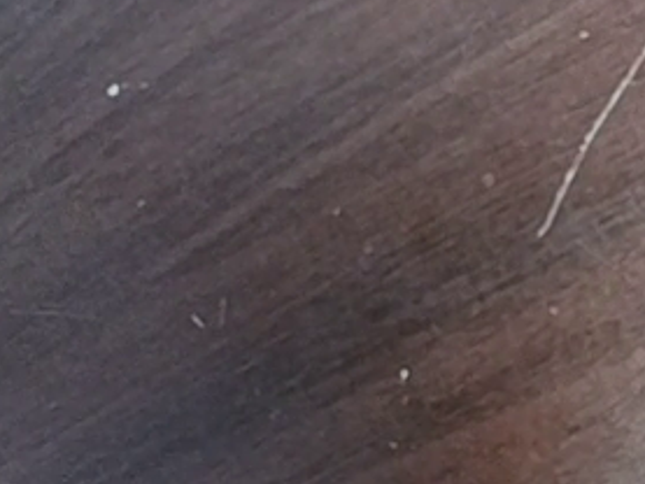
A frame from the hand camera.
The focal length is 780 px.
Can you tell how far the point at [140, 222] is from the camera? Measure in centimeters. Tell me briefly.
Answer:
Estimated at 16.9 centimetres.
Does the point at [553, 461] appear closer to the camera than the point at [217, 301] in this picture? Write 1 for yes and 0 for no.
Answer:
1
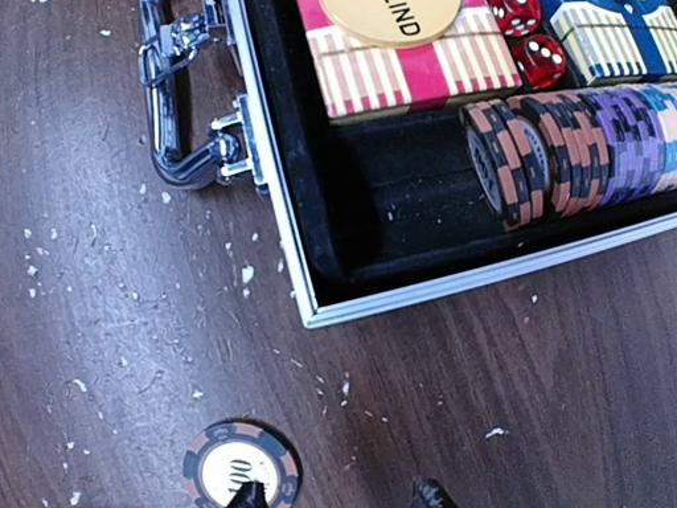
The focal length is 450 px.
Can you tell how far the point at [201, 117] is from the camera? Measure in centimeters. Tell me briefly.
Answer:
Estimated at 15.3 centimetres.
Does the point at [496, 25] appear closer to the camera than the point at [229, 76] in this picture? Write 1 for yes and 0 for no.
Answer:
1
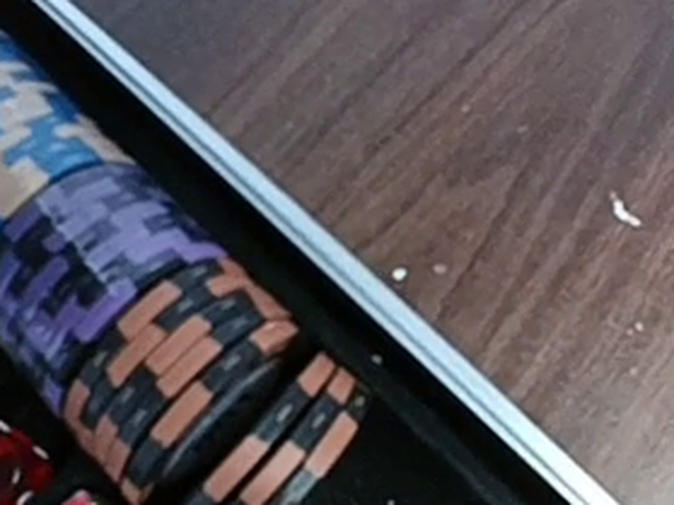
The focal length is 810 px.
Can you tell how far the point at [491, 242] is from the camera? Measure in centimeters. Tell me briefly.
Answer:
Estimated at 16.2 centimetres.
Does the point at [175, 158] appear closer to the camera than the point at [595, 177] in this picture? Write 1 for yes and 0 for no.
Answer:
1
